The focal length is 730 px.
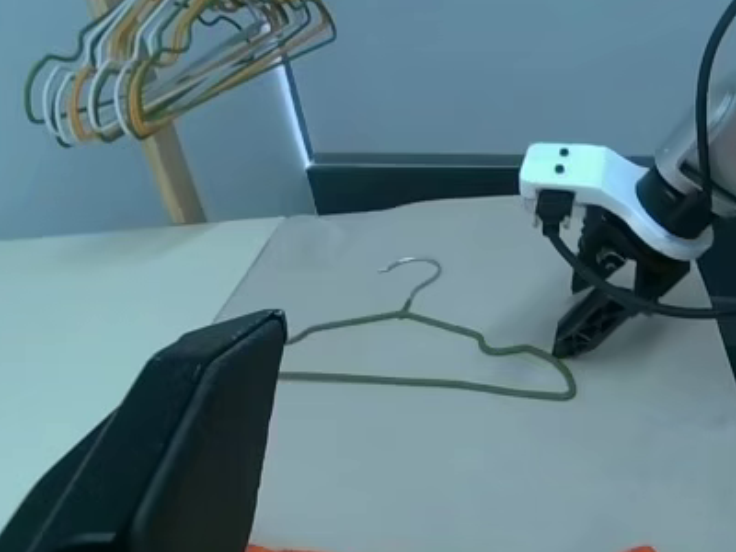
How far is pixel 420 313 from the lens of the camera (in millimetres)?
557

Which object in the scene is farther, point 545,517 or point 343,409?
point 343,409

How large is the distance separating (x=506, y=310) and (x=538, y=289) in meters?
0.034

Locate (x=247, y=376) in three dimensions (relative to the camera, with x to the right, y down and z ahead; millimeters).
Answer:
(-15, 12, 90)

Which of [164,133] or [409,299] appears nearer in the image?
[409,299]

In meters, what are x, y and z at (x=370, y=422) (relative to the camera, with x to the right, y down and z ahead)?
(0.001, 0.092, 0.455)

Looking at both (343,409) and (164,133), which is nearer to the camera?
(343,409)

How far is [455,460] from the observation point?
40.9 centimetres

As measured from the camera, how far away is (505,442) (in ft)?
1.353

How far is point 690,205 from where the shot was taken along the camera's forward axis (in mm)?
400

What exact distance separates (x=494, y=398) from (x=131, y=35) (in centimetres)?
49.6

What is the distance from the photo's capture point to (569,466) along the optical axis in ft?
1.262

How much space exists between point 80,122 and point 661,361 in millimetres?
534

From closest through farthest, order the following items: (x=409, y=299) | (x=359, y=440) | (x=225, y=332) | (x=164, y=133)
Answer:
1. (x=225, y=332)
2. (x=359, y=440)
3. (x=409, y=299)
4. (x=164, y=133)

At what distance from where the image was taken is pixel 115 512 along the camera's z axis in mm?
65

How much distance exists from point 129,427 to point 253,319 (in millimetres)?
31

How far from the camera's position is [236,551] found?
0.278ft

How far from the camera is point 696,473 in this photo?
0.358 metres

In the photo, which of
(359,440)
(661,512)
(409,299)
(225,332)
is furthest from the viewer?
(409,299)

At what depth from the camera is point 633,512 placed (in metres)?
0.347

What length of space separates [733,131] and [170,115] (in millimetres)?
503

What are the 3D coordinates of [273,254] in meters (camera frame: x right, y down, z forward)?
(-0.090, -0.020, 0.703)
